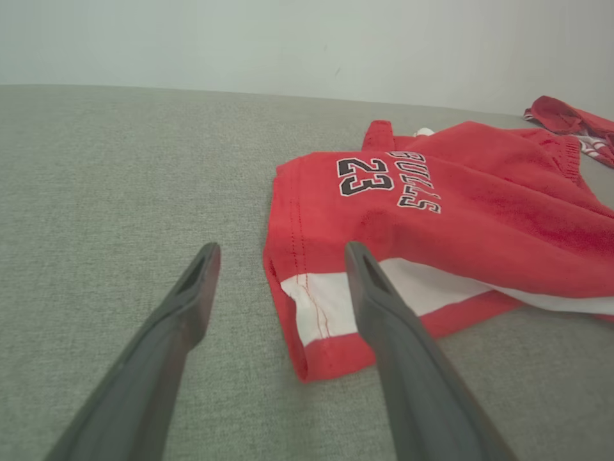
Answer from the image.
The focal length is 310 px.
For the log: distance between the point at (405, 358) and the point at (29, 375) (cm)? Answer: 15.4 cm
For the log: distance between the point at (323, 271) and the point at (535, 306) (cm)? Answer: 14.0 cm
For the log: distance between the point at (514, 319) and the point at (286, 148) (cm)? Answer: 20.9 cm
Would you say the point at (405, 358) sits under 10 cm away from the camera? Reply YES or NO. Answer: YES
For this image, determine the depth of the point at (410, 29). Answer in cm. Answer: 58.7 cm
